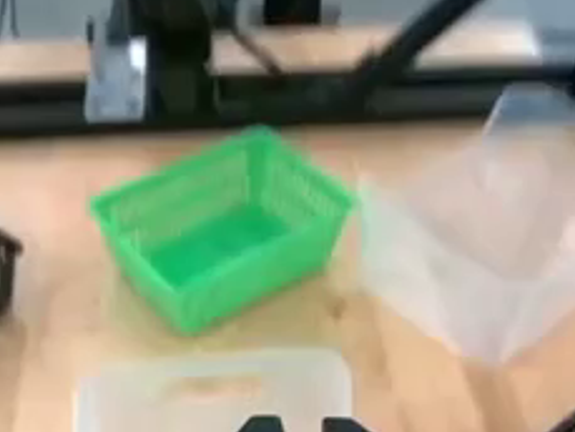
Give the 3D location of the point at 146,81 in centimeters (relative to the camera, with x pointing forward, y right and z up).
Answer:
(71.6, -12.3, 11.5)

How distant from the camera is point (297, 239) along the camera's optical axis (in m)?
0.545

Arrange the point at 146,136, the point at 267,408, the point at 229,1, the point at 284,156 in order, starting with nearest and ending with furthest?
the point at 229,1, the point at 267,408, the point at 284,156, the point at 146,136

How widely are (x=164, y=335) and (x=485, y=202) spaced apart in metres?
0.284

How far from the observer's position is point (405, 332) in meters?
0.547

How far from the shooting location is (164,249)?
1.975 feet

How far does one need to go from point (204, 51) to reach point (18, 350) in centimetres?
31.1

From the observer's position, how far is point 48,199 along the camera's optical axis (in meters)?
0.647

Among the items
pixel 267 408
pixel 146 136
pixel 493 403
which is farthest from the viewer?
pixel 146 136

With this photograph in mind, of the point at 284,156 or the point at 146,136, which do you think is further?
the point at 146,136

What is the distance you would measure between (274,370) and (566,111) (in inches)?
16.19

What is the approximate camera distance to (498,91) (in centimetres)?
76.4

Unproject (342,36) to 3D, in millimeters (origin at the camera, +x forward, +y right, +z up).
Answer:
(856, 54, 179)

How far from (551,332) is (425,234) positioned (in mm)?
107

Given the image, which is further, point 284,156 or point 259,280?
point 284,156

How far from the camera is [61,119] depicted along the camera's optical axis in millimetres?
708

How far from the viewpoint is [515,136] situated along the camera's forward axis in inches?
28.65

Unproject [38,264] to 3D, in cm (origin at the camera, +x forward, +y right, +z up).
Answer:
(58.7, -18.3, -3.6)

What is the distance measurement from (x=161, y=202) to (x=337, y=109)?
21.3 cm

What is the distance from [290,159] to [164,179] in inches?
3.69

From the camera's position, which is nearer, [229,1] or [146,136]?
[229,1]

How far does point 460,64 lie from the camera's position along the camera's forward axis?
796 millimetres

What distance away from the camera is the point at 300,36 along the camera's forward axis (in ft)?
2.805
